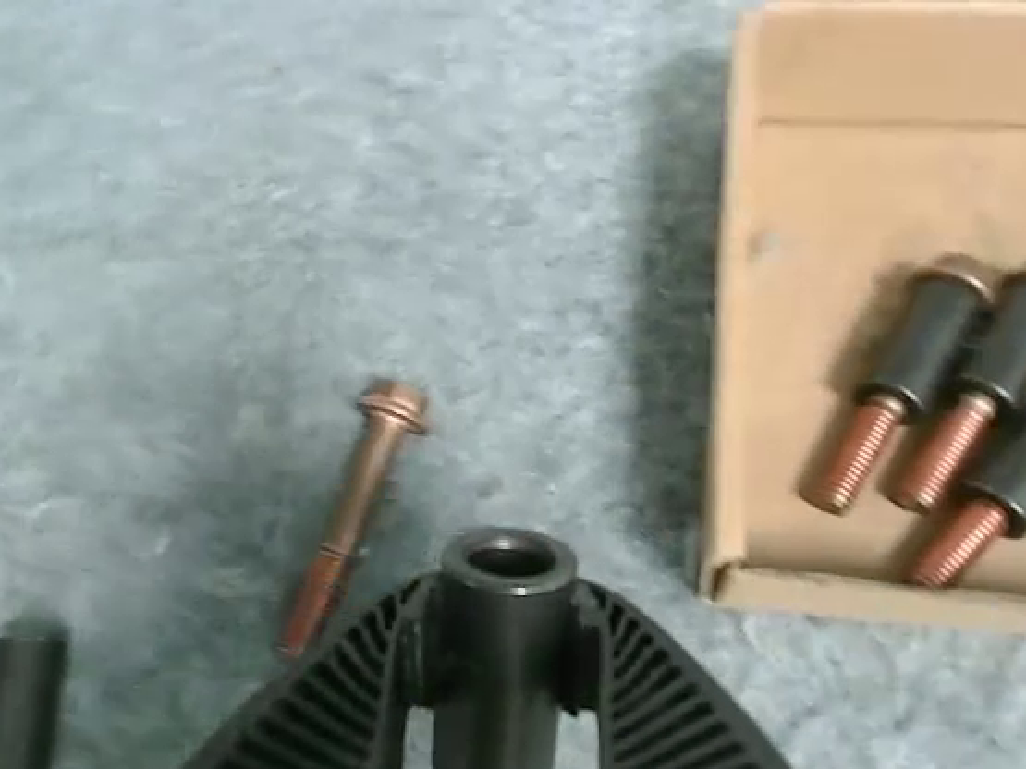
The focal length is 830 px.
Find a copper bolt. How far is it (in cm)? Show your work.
Pixel: (390, 405)
Opposite edges: (325, 619), (403, 382)
Apparent span = sqrt((403 - 325)^2 + (619 - 382)^2) = 250 px
Physical span ≈ 6.3 cm
Depth = focal length * physical span / apparent span = 830 * 6.3 / 250 = 20.9 cm
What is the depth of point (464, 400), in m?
0.230
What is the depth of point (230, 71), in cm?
28.9
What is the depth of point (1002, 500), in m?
0.190
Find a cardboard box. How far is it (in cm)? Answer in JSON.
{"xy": [904, 134], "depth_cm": 25.0}
